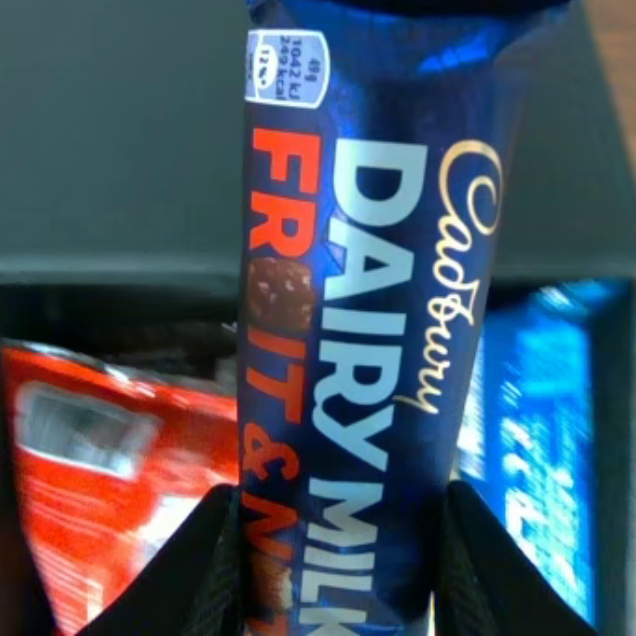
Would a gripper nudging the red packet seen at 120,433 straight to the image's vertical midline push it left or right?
right

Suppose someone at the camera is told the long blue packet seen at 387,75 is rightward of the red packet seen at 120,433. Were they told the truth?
yes

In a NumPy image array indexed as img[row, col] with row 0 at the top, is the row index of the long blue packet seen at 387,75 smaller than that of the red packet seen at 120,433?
yes

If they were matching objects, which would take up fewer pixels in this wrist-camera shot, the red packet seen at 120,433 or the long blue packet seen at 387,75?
the red packet

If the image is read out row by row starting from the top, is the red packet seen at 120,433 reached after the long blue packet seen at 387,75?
yes

